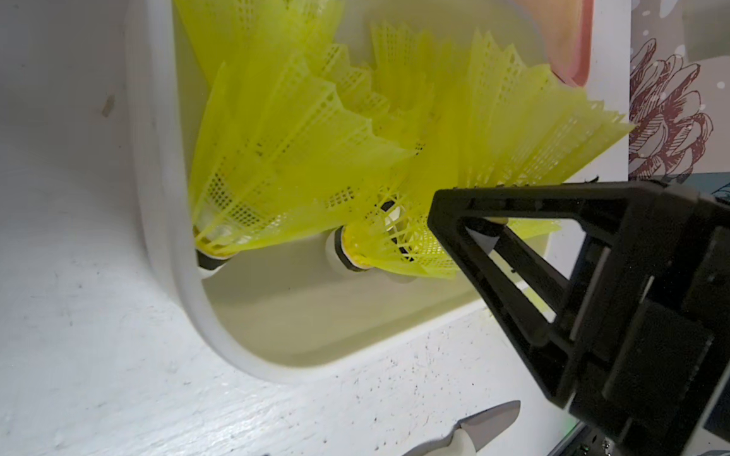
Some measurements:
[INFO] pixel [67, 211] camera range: 16.7 cm
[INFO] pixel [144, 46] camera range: 12.5 cm
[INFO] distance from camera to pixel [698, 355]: 8.7 cm
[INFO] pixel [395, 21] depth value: 22.9 cm
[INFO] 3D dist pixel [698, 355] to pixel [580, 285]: 3.6 cm
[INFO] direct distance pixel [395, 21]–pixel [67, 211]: 16.5 cm
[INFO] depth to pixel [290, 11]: 14.8 cm
